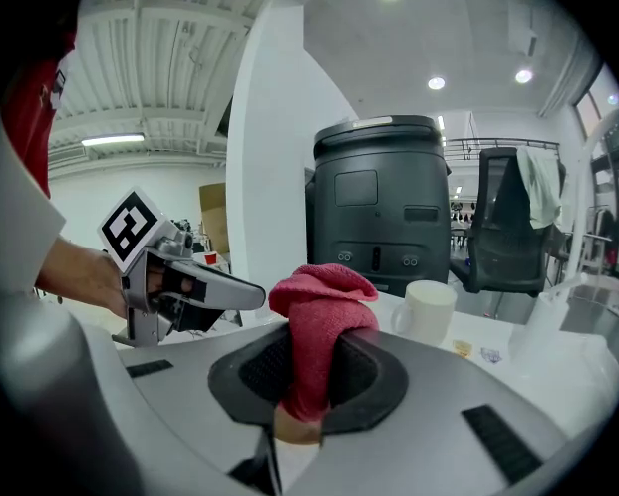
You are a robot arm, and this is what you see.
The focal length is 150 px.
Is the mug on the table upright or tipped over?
Upright
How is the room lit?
Brightly, with ceiling lights on
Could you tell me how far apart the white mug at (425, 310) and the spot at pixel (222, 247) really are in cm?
166.2cm
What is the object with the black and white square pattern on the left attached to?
It is a marker attached to a hand-held gripper device.
